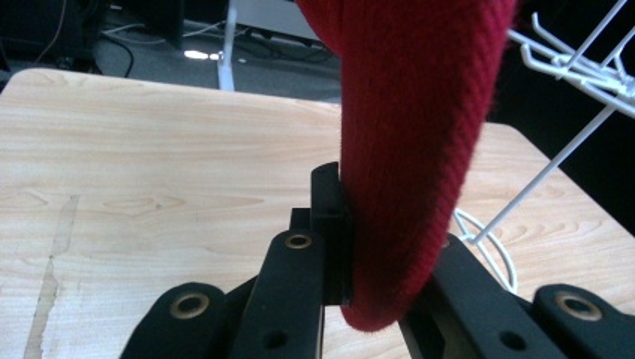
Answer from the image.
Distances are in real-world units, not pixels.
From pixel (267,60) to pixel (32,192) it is 1719 millimetres.
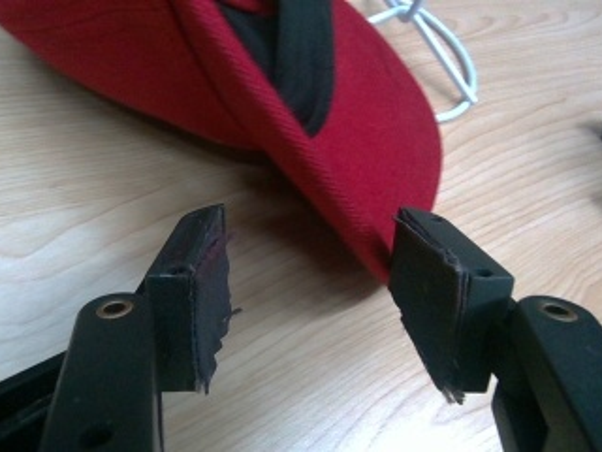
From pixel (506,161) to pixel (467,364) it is 220 millimetres.
